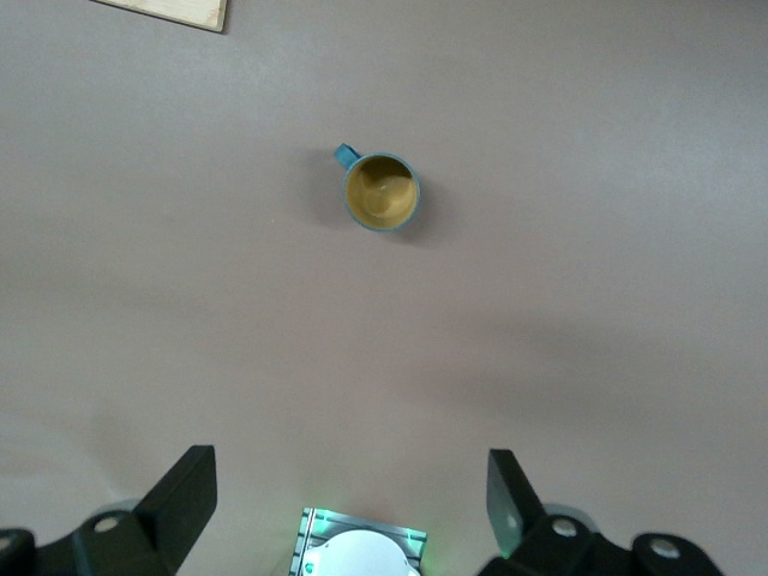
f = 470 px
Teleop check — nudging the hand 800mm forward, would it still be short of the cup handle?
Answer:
no
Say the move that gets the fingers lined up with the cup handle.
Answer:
31mm left / 167mm up
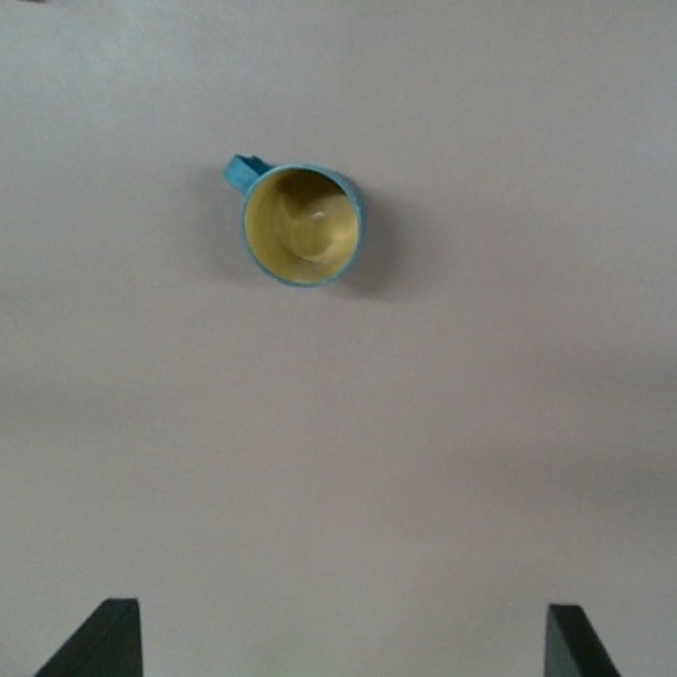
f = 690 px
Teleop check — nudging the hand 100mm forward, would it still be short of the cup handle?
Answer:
yes
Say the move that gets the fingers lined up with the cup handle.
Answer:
89mm left / 159mm up
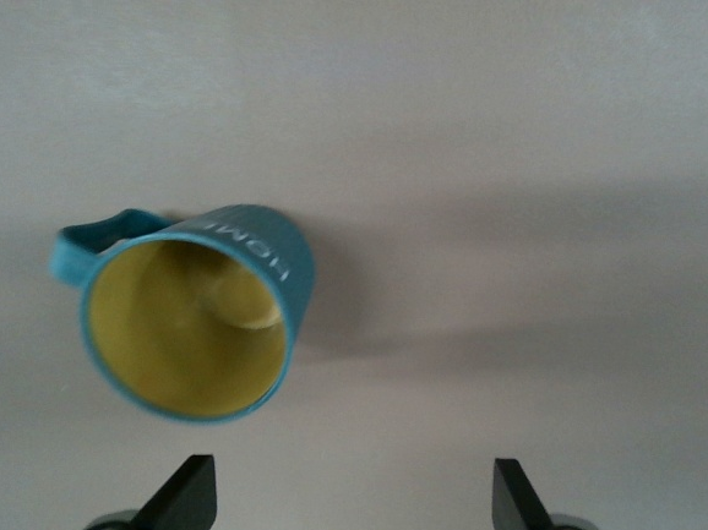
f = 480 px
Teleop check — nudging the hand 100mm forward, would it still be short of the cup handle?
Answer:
no
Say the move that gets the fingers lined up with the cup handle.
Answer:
119mm left / 77mm up
